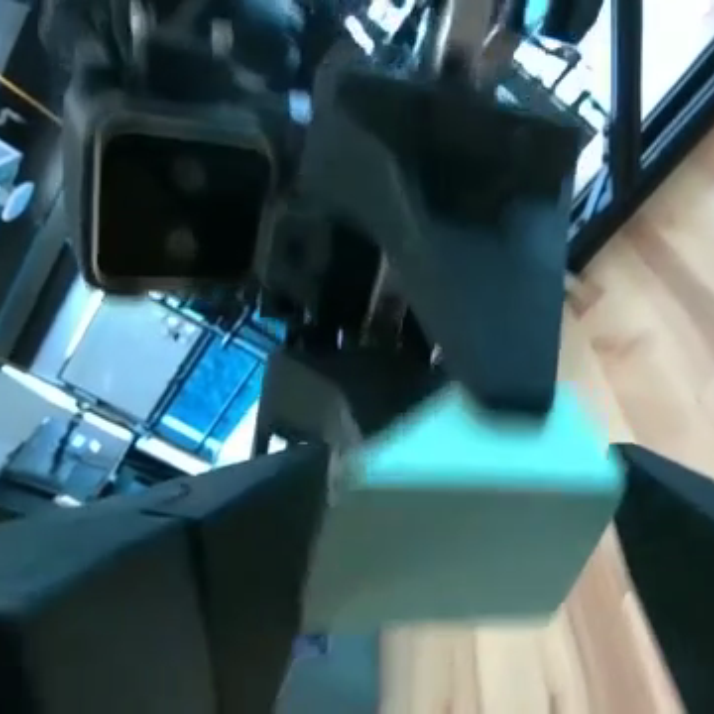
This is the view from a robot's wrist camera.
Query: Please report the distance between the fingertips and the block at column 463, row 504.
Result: It measures 21 millimeters.
